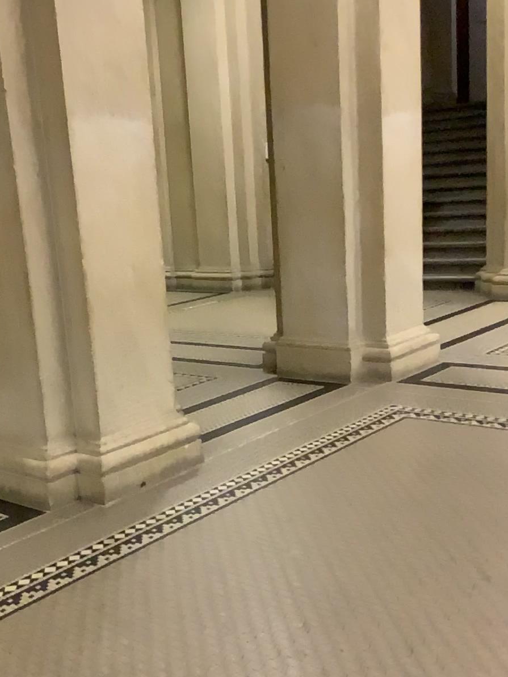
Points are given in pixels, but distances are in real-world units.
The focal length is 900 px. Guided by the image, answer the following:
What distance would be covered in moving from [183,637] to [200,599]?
27 centimetres

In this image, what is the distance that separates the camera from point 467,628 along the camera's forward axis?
281cm

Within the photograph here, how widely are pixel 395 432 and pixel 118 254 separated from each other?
1803 millimetres

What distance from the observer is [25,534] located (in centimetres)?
376

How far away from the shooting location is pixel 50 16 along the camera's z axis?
3.89 meters

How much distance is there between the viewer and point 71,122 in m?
3.95

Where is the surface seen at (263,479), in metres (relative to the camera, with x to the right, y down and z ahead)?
(0.05, 0.68, 4.31)

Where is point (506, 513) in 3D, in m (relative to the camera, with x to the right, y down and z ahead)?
(1.02, 0.71, 3.70)

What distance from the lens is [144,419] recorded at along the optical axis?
14.4 feet

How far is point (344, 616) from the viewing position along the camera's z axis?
9.63 feet

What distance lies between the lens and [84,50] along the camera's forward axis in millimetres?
3953

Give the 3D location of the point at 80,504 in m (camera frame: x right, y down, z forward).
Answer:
(-0.80, 0.77, 4.10)

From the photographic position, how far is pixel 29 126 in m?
3.89

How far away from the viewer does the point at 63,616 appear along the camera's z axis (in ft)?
9.94
